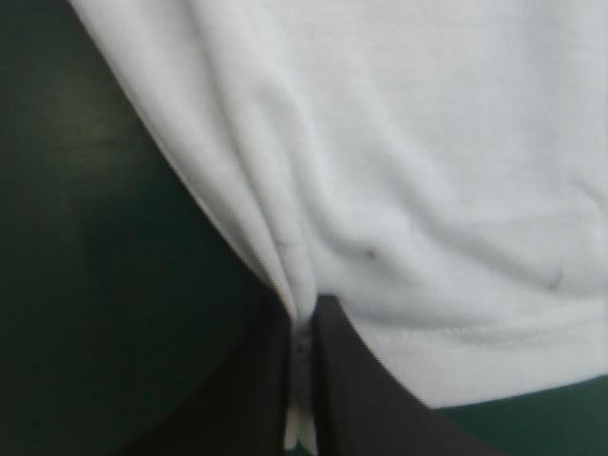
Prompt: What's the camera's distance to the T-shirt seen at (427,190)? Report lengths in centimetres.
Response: It's roughly 10.2 centimetres from the lens.

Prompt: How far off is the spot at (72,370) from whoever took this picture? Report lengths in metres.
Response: It's about 0.115 metres away.

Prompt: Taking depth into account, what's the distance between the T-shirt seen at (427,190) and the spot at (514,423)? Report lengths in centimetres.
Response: It comes to 7.7 centimetres.

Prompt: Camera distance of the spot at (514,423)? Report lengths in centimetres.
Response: About 13.2 centimetres.

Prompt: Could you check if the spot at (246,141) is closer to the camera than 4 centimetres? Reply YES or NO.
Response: NO

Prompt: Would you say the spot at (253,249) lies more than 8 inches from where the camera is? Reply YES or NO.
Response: NO

